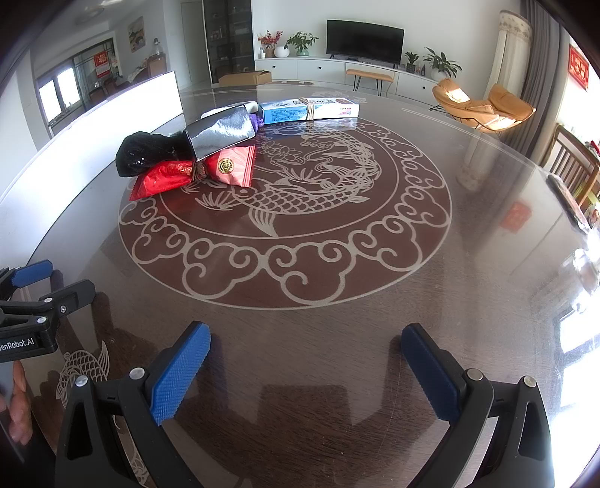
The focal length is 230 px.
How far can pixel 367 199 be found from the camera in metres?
0.176

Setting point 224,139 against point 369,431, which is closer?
point 369,431

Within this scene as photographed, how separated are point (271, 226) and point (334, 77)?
2.778m

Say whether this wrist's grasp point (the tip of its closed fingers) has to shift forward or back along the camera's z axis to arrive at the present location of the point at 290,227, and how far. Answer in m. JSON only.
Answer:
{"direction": "forward", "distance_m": 0.028}

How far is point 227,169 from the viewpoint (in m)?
0.175

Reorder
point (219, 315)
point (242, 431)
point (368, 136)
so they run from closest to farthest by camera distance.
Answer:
point (242, 431) → point (219, 315) → point (368, 136)

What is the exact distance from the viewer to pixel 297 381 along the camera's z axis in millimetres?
99

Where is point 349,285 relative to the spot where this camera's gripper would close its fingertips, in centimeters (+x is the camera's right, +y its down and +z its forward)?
(2.4, -2.0, 0.2)

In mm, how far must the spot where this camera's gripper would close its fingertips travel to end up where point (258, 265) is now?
44

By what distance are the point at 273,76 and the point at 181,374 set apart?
3.237m

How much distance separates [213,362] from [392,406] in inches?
3.67

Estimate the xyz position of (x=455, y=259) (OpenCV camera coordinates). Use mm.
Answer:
(109, 2, 141)

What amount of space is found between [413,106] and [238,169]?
44.1 cm

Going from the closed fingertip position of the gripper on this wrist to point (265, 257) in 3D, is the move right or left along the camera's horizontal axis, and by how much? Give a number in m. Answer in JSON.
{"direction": "left", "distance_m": 0.026}

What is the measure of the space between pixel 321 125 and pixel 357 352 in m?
0.274

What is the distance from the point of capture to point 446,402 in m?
0.058

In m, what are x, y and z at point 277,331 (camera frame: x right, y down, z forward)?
(-0.014, 0.039, 0.114)

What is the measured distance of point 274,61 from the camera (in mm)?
2098

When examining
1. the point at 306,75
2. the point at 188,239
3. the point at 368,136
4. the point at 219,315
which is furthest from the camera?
the point at 306,75

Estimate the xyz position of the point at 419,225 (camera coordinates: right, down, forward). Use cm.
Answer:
(8.8, -2.4, 16.0)

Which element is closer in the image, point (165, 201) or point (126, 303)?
point (126, 303)

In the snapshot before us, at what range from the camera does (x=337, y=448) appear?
0.257 feet

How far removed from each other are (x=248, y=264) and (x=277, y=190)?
0.074 m

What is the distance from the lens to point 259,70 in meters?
2.257

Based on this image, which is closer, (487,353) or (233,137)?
(487,353)

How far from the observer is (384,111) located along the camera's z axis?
0.328 m

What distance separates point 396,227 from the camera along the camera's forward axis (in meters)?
0.158
